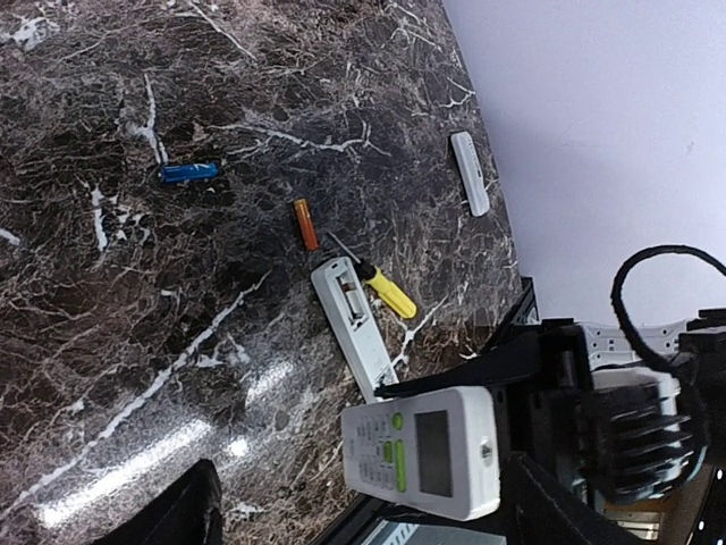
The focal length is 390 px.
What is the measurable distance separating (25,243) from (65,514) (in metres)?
0.165

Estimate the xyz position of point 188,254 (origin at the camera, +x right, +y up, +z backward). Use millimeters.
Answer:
(-112, 13, -250)

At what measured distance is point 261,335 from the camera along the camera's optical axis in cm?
29.0

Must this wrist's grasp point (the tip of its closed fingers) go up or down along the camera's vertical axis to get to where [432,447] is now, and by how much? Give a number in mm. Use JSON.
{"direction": "down", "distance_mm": 18}

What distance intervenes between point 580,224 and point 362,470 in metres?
0.708

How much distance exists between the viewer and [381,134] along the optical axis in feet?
1.394

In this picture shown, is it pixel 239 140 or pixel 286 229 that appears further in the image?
pixel 286 229

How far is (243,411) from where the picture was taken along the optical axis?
27.0 cm

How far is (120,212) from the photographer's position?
0.703 feet

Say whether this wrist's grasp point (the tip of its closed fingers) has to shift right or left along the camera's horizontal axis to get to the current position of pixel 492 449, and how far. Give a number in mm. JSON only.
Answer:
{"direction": "right", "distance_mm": 52}

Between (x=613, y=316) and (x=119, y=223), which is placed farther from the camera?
(x=613, y=316)

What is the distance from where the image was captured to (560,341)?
0.164 metres

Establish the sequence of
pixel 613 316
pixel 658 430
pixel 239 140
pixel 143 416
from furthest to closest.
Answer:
pixel 613 316 > pixel 239 140 > pixel 143 416 > pixel 658 430

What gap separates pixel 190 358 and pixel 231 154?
6.03 inches

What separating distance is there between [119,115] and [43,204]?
79 millimetres

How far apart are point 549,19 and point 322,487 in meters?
0.849

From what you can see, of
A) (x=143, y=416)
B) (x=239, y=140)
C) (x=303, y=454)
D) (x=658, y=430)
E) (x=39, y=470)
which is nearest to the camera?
(x=658, y=430)

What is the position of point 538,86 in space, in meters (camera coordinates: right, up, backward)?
(0.368, 0.372, -0.654)

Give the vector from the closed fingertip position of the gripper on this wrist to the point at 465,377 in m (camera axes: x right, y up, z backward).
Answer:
(0.048, 0.008, -0.073)

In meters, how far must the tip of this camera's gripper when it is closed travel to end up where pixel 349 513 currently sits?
0.308

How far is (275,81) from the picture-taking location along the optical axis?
0.314 m

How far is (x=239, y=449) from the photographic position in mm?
263

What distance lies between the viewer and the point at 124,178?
0.216 m

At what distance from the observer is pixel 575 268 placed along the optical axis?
0.733 m

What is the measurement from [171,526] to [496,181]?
732 millimetres

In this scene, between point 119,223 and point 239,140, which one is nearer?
point 119,223

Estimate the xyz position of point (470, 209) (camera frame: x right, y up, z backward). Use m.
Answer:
(0.182, 0.100, -0.583)
